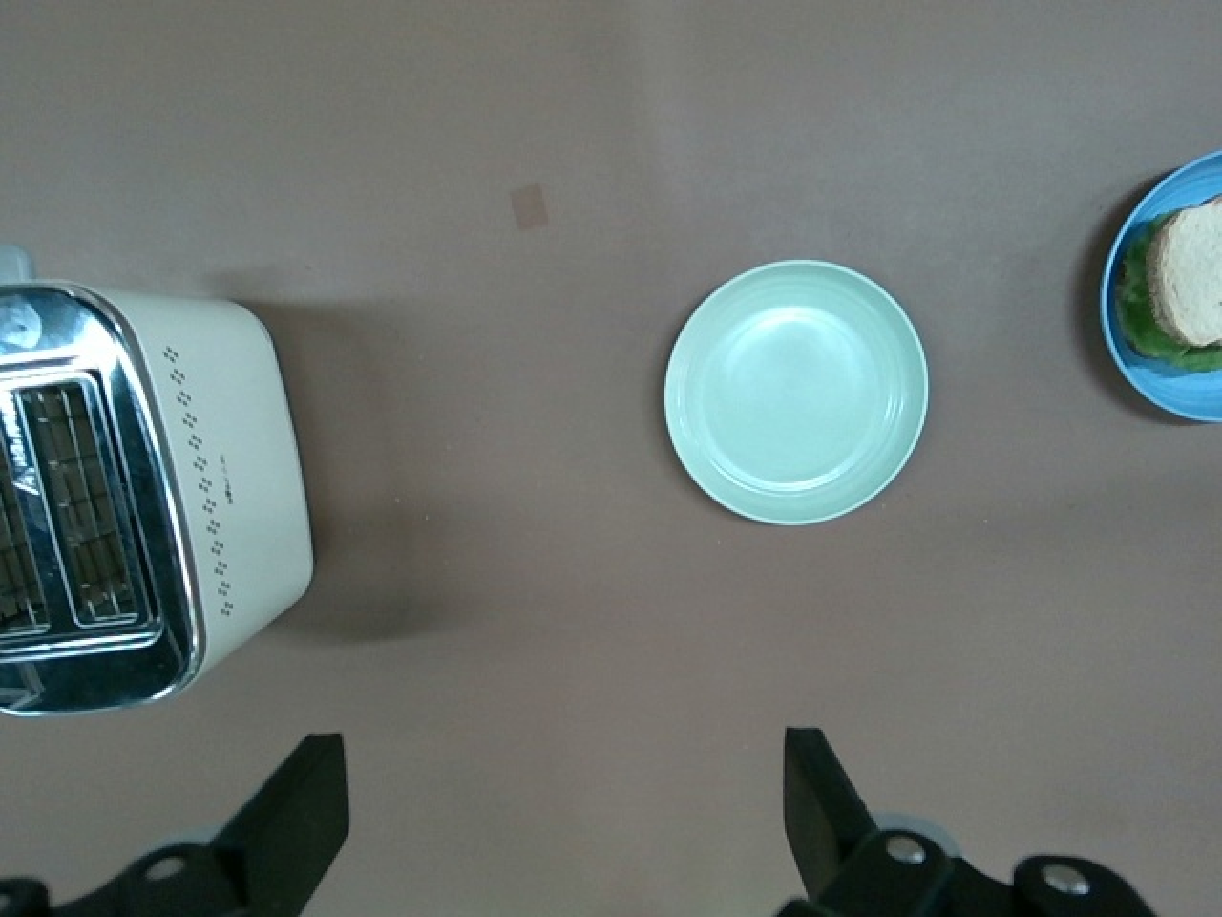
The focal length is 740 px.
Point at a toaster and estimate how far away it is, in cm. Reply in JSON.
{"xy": [155, 520], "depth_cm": 41.7}
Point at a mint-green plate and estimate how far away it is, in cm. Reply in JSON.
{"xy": [795, 373], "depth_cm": 57.0}
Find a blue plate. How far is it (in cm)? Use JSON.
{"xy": [1186, 392], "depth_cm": 56.3}
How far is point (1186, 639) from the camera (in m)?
0.61
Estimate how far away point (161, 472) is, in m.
0.41
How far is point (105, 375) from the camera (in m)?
0.40
